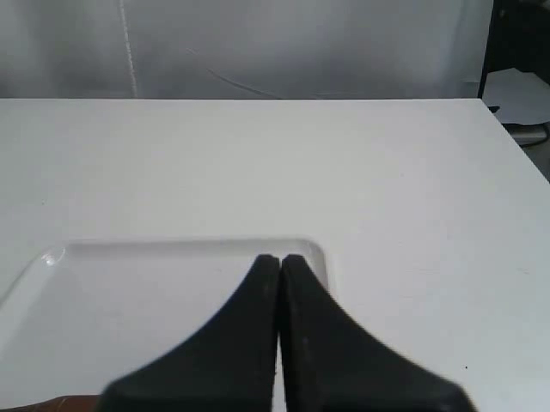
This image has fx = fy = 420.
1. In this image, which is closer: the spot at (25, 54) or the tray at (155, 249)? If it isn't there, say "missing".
The tray at (155, 249)
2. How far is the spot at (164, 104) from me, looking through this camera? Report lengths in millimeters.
705 mm
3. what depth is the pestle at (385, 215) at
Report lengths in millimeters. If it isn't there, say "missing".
missing
